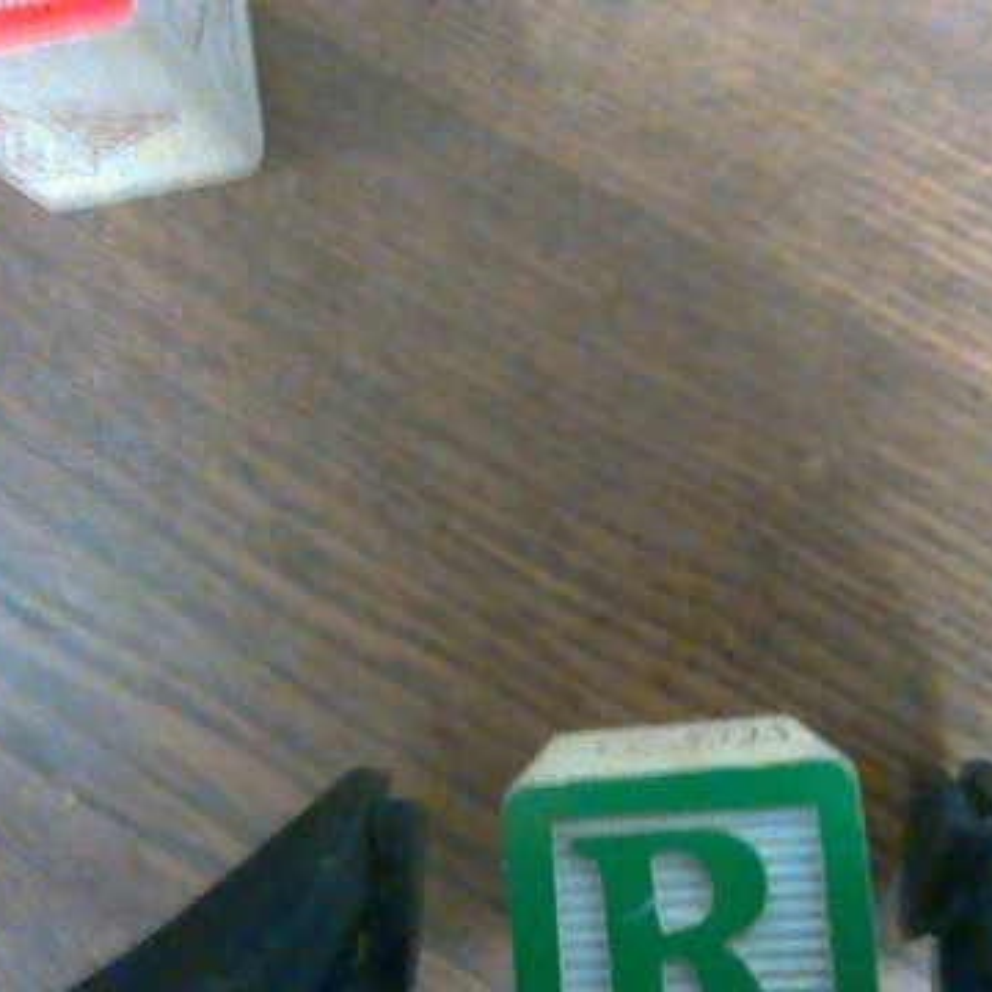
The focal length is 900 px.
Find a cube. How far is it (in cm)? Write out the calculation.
Location: (687, 839)
Edges: (508, 854), (866, 854)
Size in the image = 866 - 508 = 358 px
Real size ≈ 3.0 cm
Distance from the camera = focal length * real size / size in the image = 900 * 3.0 / 358 = 7.5 cm
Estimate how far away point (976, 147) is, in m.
0.115
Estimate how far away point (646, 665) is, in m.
0.107
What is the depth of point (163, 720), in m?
0.109
